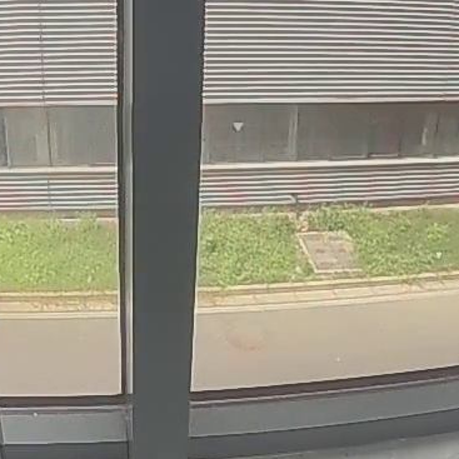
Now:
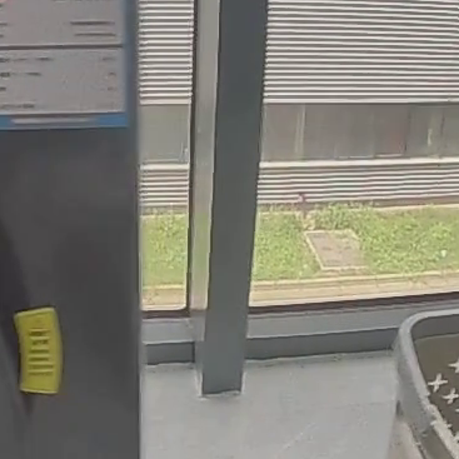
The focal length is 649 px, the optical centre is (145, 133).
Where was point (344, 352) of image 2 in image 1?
[313, 449]
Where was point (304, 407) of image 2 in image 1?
out of view
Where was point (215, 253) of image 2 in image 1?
[140, 353]
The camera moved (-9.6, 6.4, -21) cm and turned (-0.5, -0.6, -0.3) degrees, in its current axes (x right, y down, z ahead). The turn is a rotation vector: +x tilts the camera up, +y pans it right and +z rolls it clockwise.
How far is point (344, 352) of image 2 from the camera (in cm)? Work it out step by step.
Same point in image 1: (313, 449)
Lens distortion: too large to triangulate
Estimated depth ≈ 105.2 cm
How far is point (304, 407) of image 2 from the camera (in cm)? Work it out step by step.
Same point in image 1: out of view, so can't triangulate
Estimated depth ≈ 93.1 cm
